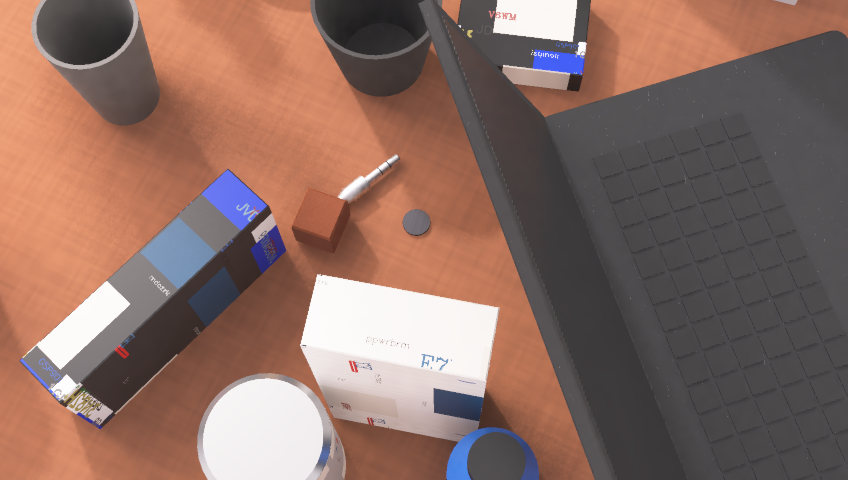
What depth would a depth sensor at the camera report for the box at (399,356)?
55.0 centimetres
What's the range from the camera to the plug at (364,183)?
77.0 centimetres
Nearer to camera: the cup at (375,37), or the surface at (96,377)?
the surface at (96,377)
